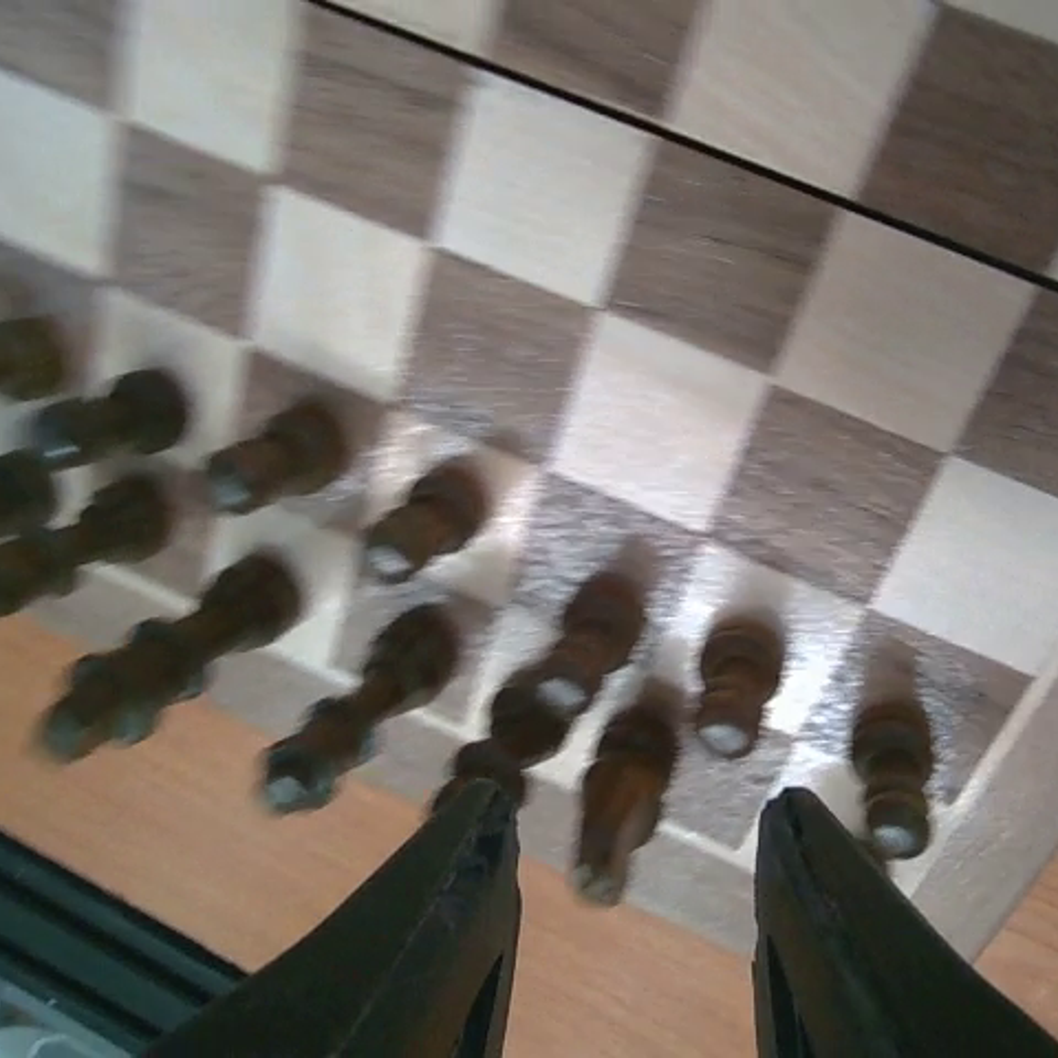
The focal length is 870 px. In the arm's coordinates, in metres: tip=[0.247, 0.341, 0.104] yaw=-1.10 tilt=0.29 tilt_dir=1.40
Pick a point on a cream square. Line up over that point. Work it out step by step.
Cream square: pixel (549, 175)
Going straight down, the gripper lands at: (730, 600)
Offset right in the image ~ -0.030 m
Offset up in the image ~ 0.071 m
Image right, in the arm's axes = (cos(yaw), sin(yaw)) = (cos(-1.10), sin(-1.10)) = (0.454, -0.891)
Image up, in the arm's axes = (-sin(yaw), cos(yaw)) = (0.891, 0.454)
Move = offset right * image right + offset up * image up = -0.030 * (0.454, -0.891) + 0.071 * (0.891, 0.454) = (0.050, 0.059) m
New position = tip + move = (0.247, 0.341) + (0.050, 0.059) = (0.297, 0.400) m
Distance to move = sqrt(0.050**2 + 0.059**2) = 0.077 m
Lined up already (within 0.02 m)? 0.077 >= 0.02, so no
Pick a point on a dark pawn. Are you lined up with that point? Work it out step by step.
Dark pawn: pixel (122, 527)
Going straight down, the gripper lands at: (730, 600)
Offset right in the image ~ -0.117 m
Offset up in the image ~ 0.010 m
Image right, in the arm's axes = (cos(yaw), sin(yaw)) = (cos(-1.10), sin(-1.10)) = (0.454, -0.891)
Image up, in the arm's axes = (-sin(yaw), cos(yaw)) = (0.891, 0.454)
Move = offset right * image right + offset up * image up = -0.117 * (0.454, -0.891) + 0.010 * (0.891, 0.454) = (-0.044, 0.109) m
New position = tip + move = (0.247, 0.341) + (-0.044, 0.109) = (0.203, 0.450) m
Distance to move = sqrt((-0.044)**2 + 0.109**2) = 0.118 m
Lined up (within 0.02 m)? 0.118 >= 0.02, so no
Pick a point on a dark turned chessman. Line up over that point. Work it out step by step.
Dark turned chessman: pixel (117, 695)
Going straight down, the gripper lands at: (730, 600)
Offset right in the image ~ -0.088 m
Offset up in the image ~ -0.005 m
Image right, in the arm's axes = (cos(yaw), sin(yaw)) = (cos(-1.10), sin(-1.10)) = (0.454, -0.891)
Image up, in the arm's axes = (-sin(yaw), cos(yaw)) = (0.891, 0.454)
Move = offset right * image right + offset up * image up = -0.088 * (0.454, -0.891) + (-0.005) * (0.891, 0.454) = (-0.044, 0.076) m
New position = tip + move = (0.247, 0.341) + (-0.044, 0.076) = (0.203, 0.417) m
Distance to move = sqrt((-0.044)**2 + 0.076**2) = 0.088 m
Lined up already (within 0.02 m)? 0.088 >= 0.02, so no
